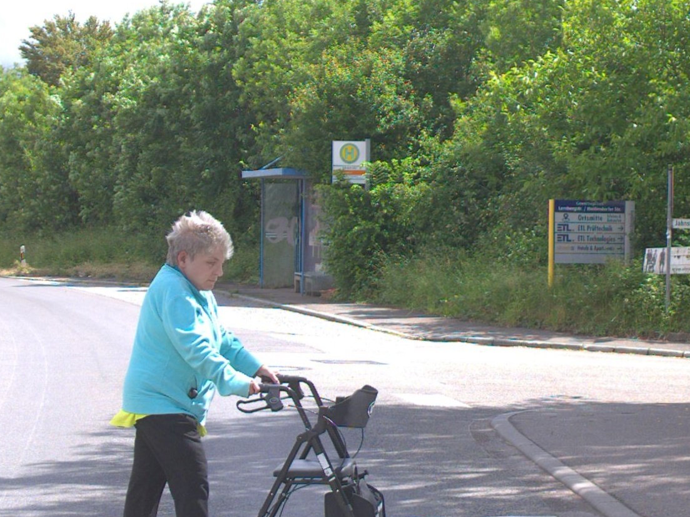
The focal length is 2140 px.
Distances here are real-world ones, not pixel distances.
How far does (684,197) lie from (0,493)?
2564 cm

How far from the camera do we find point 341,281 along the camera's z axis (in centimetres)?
4791

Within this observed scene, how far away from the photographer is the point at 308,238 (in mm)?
52464

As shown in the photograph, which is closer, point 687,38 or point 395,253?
point 687,38

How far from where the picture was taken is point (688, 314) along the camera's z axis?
3362cm

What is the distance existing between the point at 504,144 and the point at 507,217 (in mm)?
1814

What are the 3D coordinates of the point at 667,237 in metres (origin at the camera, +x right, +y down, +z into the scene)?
(5.39, -0.34, 35.97)

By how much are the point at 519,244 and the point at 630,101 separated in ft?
17.9

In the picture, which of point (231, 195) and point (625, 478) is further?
point (231, 195)

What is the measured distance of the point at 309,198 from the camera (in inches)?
2067

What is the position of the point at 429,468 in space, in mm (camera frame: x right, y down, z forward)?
(529, 1303, 13401)

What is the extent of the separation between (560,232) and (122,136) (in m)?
39.7

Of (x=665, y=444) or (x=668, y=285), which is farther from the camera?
(x=668, y=285)

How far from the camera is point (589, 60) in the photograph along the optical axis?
36.2m

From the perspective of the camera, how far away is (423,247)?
4519 centimetres

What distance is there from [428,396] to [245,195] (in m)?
41.7

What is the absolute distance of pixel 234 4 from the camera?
6496cm

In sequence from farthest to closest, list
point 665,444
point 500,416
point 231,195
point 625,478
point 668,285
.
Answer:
point 231,195 > point 668,285 > point 500,416 > point 665,444 > point 625,478

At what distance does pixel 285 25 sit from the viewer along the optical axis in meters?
60.4

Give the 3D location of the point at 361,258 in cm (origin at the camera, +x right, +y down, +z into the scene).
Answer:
(34, -1, 4559)

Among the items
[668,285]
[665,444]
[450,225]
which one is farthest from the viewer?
[450,225]

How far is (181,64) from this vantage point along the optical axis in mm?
64779

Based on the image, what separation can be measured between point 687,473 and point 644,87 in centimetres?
2429
